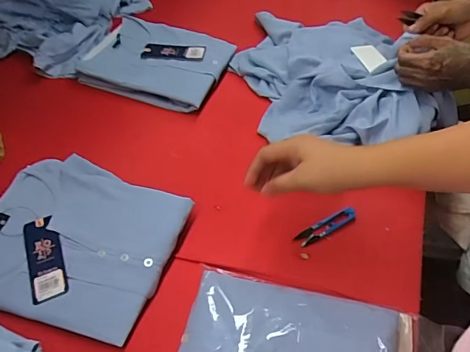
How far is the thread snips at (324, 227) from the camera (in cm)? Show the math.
Edges: (294, 240), (353, 208)
Actual size: about 9.7 cm
Size in the image = sqrt((353 - 294)^2 + (240 - 208)^2) = 67 px
Focal length: about 430 px
Distance = focal length * actual size / size in the image = 430 * 9.7 / 67 = 62.3 cm
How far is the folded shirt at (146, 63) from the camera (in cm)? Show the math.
Edges: (77, 76), (236, 47)
Actual size: about 31.5 cm
Size in the image = sqrt((236 - 77)^2 + (76 - 47)^2) = 162 px
Distance = focal length * actual size / size in the image = 430 * 31.5 / 162 = 83.6 cm
